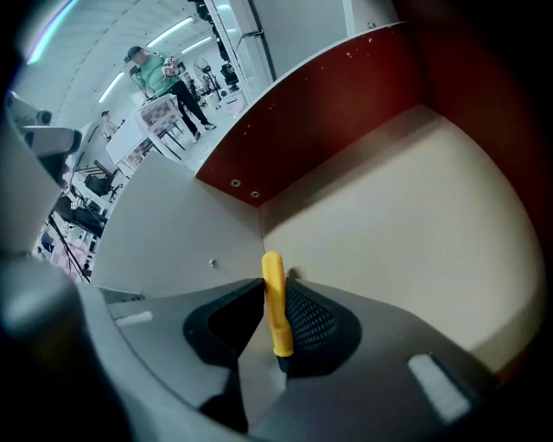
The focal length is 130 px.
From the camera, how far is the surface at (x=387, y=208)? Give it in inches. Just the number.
3.7
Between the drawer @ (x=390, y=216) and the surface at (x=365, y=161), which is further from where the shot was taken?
surface at (x=365, y=161)
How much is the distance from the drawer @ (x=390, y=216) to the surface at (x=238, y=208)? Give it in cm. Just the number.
15.8
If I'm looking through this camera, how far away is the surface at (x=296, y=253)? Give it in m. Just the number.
0.131
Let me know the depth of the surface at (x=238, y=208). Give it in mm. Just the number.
156
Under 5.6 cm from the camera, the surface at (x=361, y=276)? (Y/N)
N
